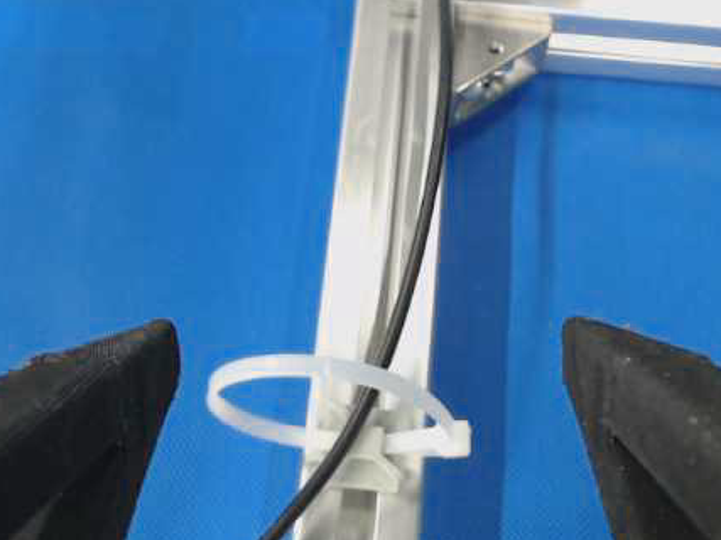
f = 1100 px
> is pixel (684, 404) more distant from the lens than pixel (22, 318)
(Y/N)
N
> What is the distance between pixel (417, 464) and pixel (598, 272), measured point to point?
about 9.2 cm
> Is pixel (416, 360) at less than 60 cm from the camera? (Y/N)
Y
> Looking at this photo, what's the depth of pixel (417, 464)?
about 24.9 cm
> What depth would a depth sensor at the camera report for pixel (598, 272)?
about 30.9 cm
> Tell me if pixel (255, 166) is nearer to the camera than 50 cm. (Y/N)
Y
